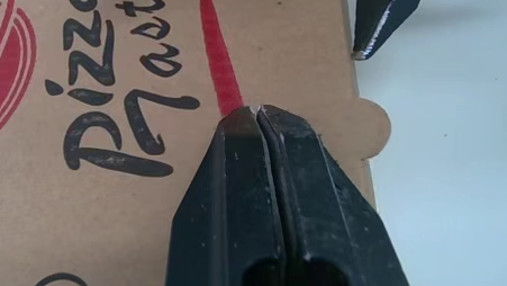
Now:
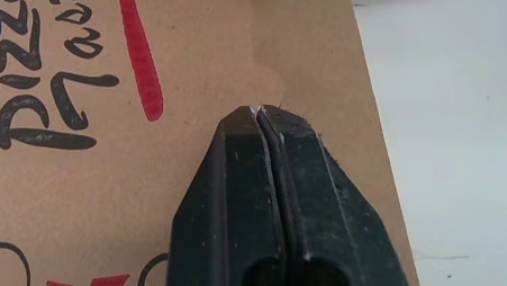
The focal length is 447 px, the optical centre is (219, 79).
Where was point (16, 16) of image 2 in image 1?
[89, 26]
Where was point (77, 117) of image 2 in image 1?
[152, 141]
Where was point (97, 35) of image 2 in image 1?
[175, 52]
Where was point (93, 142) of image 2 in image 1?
[170, 170]
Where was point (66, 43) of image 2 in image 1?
[142, 59]
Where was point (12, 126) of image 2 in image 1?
[82, 145]
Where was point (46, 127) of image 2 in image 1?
[118, 149]
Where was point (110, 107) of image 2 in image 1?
[189, 132]
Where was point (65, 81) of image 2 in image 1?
[140, 100]
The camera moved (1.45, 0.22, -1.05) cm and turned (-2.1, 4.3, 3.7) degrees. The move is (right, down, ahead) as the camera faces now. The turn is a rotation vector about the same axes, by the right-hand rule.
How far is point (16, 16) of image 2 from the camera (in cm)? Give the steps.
Match in image 1: (89, 26)
Lens distortion: small
With the camera's turn undone = (89, 26) rotated by (2.1, -4.3, -3.7) degrees = (47, 18)
Disparity in x = 47 - 16 = 31 px
Pixels from centre = 47 - 219 = -172 px
Depth = (focal length * move right - pixels from centre * move ahead) / disparity = (447 * 1.45 - (-172) * (-1.05)) / 31 = (648.15 - 180.6) / 31 = 467.55 / 31 = 15.1 cm
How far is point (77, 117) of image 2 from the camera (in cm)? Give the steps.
Match in image 1: (152, 141)
Lens distortion: small
With the camera's turn undone = (152, 141) rotated by (2.1, -4.3, -3.7) degrees = (121, 130)
Disparity in x = 121 - 77 = 44 px
Pixels from centre = 121 - 219 = -98 px
Depth = (focal length * move right - pixels from centre * move ahead) / disparity = (447 * 1.45 - (-98) * (-1.05)) / 44 = (648.15 - 102.9) / 44 = 545.25 / 44 = 12.4 cm
